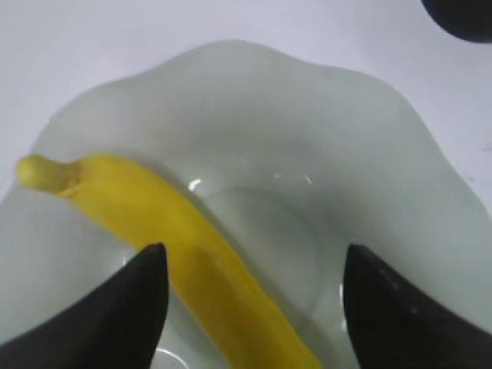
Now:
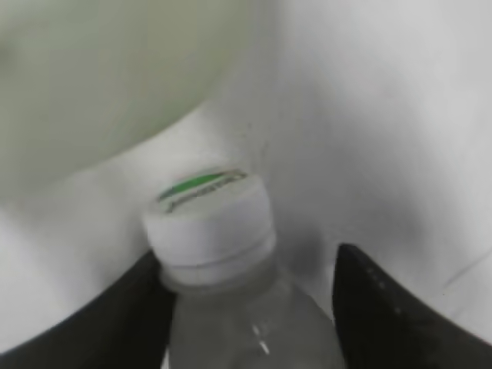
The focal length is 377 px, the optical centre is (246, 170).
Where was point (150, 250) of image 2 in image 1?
on the gripper
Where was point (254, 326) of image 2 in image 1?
out of view
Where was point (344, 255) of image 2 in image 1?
on the gripper
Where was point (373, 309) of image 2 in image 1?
on the gripper
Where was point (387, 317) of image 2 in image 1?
on the gripper
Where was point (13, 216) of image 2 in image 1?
out of view
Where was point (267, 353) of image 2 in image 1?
out of view
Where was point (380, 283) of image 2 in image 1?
on the gripper
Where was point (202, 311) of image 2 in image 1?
out of view
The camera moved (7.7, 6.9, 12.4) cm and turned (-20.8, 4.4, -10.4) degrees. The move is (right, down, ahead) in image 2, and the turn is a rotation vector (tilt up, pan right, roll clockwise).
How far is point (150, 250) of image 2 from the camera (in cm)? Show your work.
Same point in image 1: it moves with the camera, so can't triangulate
Estimated depth ≈ 11.1 cm
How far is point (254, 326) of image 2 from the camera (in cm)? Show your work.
Same point in image 1: out of view, so can't triangulate
Estimated depth ≈ 9.4 cm
